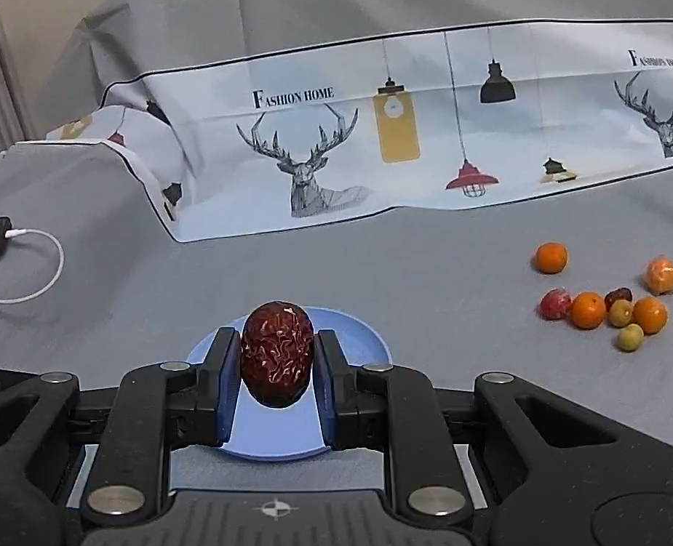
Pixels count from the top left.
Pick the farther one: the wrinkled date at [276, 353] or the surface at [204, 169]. It would be the surface at [204, 169].
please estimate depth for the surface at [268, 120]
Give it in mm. That's 840 millimeters.
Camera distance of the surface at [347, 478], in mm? Around 417 millimeters.
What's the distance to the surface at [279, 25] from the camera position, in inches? 31.4 inches or so.
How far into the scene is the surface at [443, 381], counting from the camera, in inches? It's 19.5 inches away.
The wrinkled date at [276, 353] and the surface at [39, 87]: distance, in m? The distance is about 1.248 meters.
